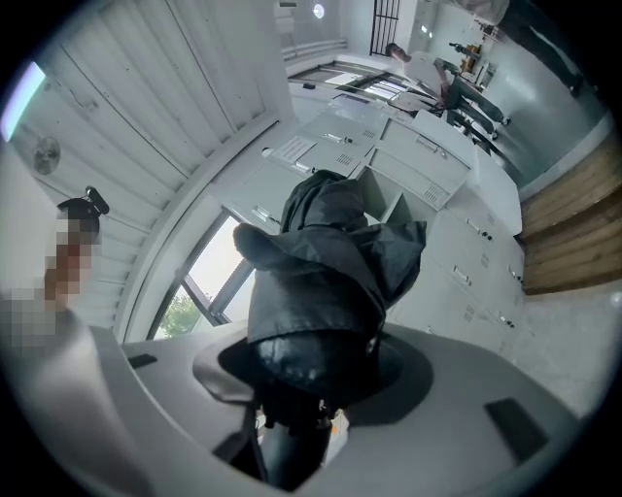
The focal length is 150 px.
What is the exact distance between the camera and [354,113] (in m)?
0.791

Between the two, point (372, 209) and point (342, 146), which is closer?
point (342, 146)

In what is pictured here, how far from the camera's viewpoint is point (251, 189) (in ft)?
2.171

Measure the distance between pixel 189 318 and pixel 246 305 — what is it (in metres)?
0.807

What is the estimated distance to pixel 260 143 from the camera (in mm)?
1372

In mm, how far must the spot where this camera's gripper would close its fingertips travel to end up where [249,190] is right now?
708

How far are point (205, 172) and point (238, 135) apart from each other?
1.831 feet

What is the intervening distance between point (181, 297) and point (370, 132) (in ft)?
7.647

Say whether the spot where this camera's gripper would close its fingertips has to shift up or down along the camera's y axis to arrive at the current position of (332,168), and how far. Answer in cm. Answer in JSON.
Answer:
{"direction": "up", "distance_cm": 42.9}

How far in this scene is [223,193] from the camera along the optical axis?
1.229 m

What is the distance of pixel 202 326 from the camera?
1.248 m

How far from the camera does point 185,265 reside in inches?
54.46

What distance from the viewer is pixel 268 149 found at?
0.760 metres

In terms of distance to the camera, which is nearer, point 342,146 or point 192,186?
point 342,146

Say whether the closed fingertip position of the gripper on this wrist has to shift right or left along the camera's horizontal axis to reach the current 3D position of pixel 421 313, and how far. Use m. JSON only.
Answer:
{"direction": "right", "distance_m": 0.430}

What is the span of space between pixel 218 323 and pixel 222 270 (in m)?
0.536

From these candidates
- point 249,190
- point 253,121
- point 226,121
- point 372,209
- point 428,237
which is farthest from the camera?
point 253,121

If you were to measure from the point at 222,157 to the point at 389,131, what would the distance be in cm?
149.8

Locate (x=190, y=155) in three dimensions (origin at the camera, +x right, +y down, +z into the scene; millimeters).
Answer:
(-1196, -899, 1060)

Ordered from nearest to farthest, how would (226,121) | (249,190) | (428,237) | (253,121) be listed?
(428,237)
(249,190)
(226,121)
(253,121)

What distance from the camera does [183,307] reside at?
1.294 metres

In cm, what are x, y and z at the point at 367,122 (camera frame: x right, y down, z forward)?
(36.8, -80.9, 75.1)

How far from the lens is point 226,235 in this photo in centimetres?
146.7

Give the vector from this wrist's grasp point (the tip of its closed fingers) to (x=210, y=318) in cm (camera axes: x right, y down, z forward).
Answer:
(-95.5, 63.7, 104.8)

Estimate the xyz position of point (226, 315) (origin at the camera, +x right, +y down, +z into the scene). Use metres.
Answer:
(-0.827, 0.681, 1.246)

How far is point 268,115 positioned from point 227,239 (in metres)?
1.526

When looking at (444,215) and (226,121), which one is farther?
(226,121)
